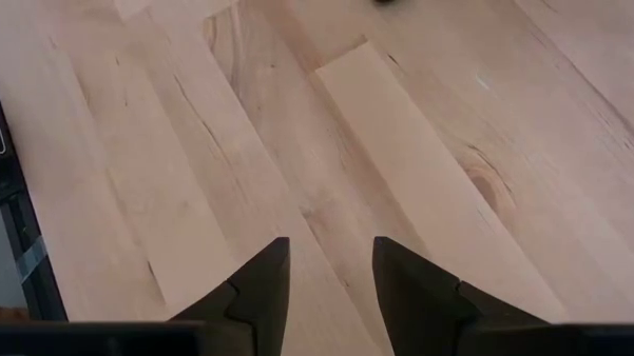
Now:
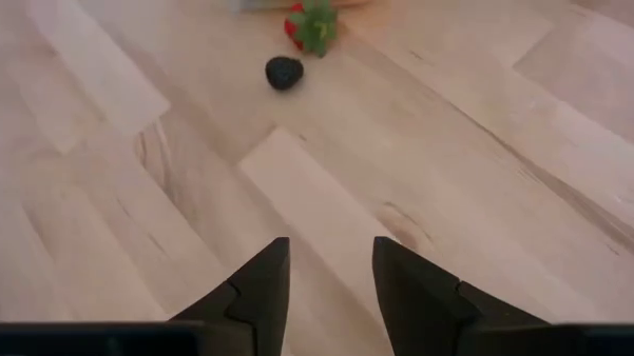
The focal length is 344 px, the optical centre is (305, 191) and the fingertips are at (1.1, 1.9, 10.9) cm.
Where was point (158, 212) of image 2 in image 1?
[219, 102]
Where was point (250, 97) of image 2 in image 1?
[344, 5]
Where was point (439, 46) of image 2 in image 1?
out of view
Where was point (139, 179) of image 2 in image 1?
[204, 65]
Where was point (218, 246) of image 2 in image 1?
[279, 151]
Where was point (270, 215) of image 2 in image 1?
[342, 131]
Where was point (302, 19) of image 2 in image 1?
out of view
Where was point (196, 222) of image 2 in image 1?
[259, 119]
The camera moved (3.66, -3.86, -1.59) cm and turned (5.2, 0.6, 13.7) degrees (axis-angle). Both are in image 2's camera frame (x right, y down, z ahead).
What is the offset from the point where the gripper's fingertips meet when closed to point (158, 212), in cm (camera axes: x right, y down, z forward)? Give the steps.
In image 1: (219, 102)
Lens distortion: small
With the camera's turn undone = (219, 102) rotated by (-5.2, -0.6, -13.7) degrees = (202, 157)
Parallax in y = 157 - 212 = -55 px
Pixels from centre = 157 - 191 = -34 px
Depth = (focal length × move down - pixels from centre × move ahead) / parallax = (344 × (-3.86) - (-34) × (-1.59)) / (-55) = (-1327.84 - 54.06) / (-55) = -1381.9 / (-55) = 25.1 cm
Right of the camera = (x - centre x) × depth / focal length = (158 - 305) × 25.1 / 344 = -10.7 cm
Down from the camera = (y - centre y) × depth / focal length = (212 - 191) × 25.1 / 344 = 1.5 cm
From the fingertips = (right, down, depth) - fingertips = (-10.7, 1.5, 25.1) - (1.1, 1.9, 10.9) = (-11.8, -0.4, 14.2) cm
Between the fingers? no
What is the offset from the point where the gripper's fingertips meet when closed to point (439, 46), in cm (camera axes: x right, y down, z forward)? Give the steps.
In image 1: out of view, so can't triangulate
Depth ≈ 24.8 cm
Right of the camera ≈ 9.8 cm
Down from the camera ≈ -10.6 cm
From the fingertips = (right, down, depth) - fingertips = (9.8, -10.6, 24.8) - (1.1, 1.9, 10.9) = (8.7, -12.5, 13.9) cm
Between the fingers? no
